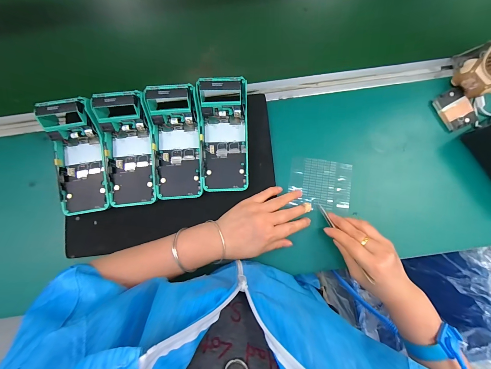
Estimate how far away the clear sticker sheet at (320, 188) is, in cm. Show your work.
Edge pixels: (289, 178), (351, 188)
Actual size ≈ 10.8 cm
Size in pixels = √((351 - 289)² + (188 - 178)²) = 63 px
Focal length ≈ 240 px
Depth = focal length · actual size / size in pixels = 240 · 10.8 / 63 = 41.1 cm
